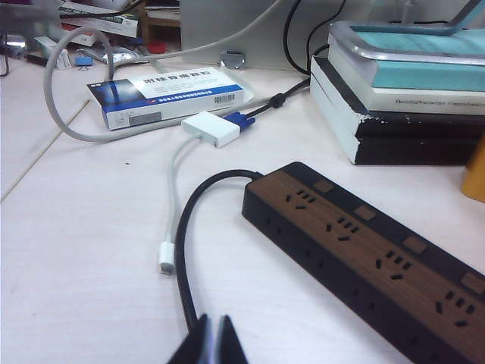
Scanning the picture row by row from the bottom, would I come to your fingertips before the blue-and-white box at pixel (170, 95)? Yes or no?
Yes.
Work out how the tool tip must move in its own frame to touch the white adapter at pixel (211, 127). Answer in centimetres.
Using the gripper's own axes, the move from the fingertips to the white adapter at pixel (211, 127) is 3.8 cm to the left, 6.0 cm down and 32.1 cm forward.
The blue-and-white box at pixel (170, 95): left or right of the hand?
It's left for the blue-and-white box at pixel (170, 95).
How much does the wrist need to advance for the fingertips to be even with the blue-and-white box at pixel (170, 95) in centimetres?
Looks like 38.5 cm.
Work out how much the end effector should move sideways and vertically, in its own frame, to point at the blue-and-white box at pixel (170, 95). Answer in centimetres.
To line the gripper up with the blue-and-white box at pixel (170, 95) in its own frame, it should move 9.7 cm to the left and 3.9 cm down.
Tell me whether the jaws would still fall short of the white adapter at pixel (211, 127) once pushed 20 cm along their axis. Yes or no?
yes
